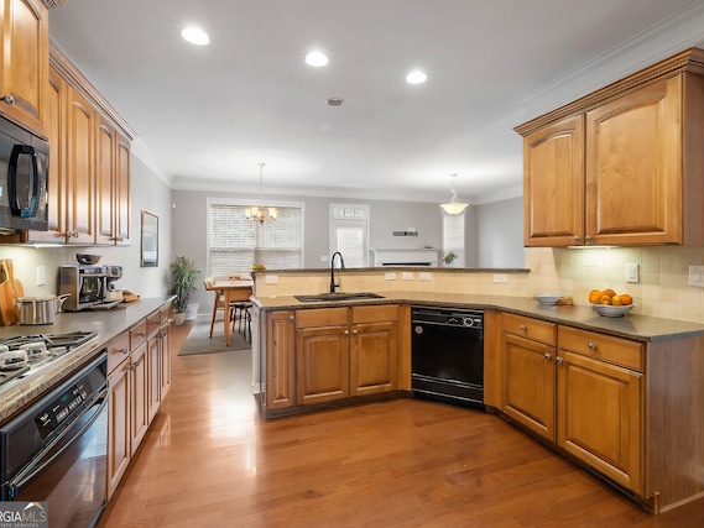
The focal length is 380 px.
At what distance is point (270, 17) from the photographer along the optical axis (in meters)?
2.22

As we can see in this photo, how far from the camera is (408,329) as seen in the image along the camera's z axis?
326cm

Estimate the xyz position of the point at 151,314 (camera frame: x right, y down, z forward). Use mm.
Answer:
(-1385, 352, 2653)

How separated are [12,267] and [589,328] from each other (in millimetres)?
3269

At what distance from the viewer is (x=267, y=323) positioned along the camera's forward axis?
2922 mm

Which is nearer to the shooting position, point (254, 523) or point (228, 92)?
point (254, 523)

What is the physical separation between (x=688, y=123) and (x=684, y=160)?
0.19 meters

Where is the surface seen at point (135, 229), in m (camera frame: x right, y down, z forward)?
(-2.71, -0.44, 4.82)

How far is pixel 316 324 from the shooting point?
3.00 meters

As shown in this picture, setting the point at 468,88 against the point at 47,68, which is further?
the point at 468,88

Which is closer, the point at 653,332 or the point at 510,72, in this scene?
the point at 653,332

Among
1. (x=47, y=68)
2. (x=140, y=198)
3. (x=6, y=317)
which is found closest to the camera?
(x=47, y=68)

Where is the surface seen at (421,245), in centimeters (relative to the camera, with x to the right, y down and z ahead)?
(165, -44, 882)

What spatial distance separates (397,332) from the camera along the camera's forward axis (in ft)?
10.7

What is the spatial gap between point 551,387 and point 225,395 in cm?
271

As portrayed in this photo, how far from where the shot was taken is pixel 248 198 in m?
7.58

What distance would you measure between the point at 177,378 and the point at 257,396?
106cm

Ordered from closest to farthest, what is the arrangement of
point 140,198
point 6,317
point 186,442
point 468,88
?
point 6,317 < point 186,442 < point 468,88 < point 140,198

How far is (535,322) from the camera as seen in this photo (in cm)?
247

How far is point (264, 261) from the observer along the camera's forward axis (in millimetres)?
7682

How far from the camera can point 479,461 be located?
2.29 m

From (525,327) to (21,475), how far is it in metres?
2.60

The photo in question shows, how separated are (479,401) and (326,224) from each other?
5617 millimetres
